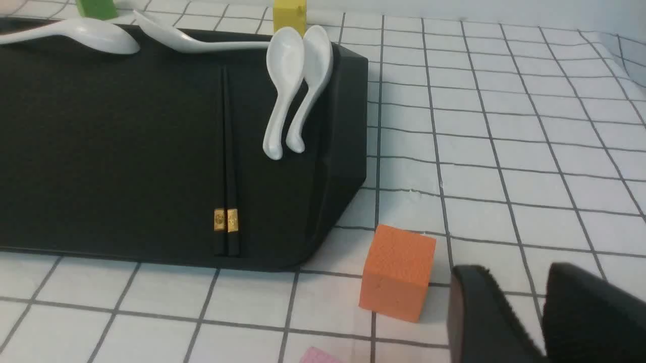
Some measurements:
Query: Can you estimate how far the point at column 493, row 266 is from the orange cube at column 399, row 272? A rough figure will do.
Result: 78 millimeters
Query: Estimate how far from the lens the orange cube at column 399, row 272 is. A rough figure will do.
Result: 227 millimeters
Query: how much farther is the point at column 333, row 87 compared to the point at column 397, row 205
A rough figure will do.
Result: 70 millimeters
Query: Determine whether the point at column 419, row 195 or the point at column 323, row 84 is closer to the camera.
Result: the point at column 419, row 195
